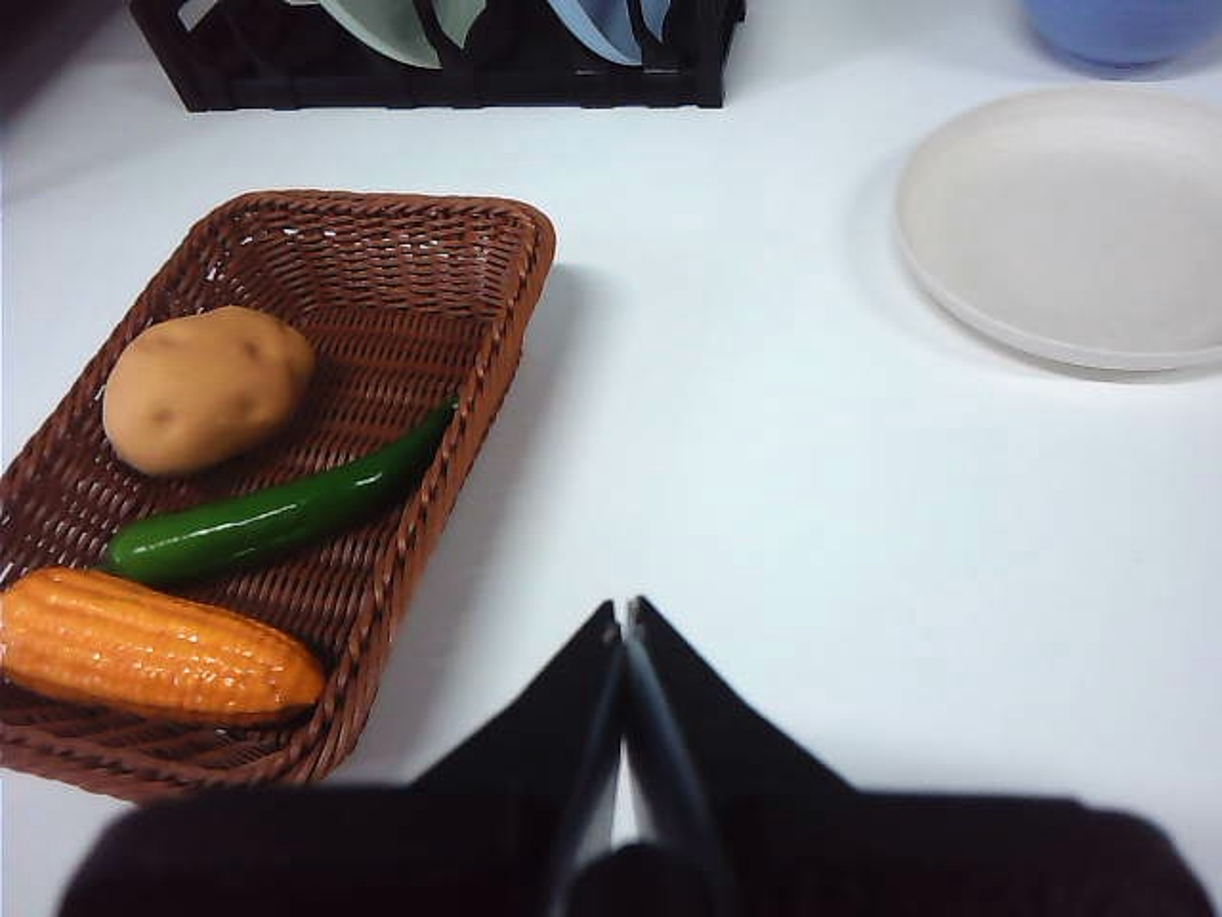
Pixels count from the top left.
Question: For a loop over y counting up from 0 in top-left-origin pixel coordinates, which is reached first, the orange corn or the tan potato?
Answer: The tan potato.

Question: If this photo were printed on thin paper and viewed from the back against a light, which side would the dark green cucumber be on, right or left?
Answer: Right.

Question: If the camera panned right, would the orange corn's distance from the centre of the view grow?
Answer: Yes.

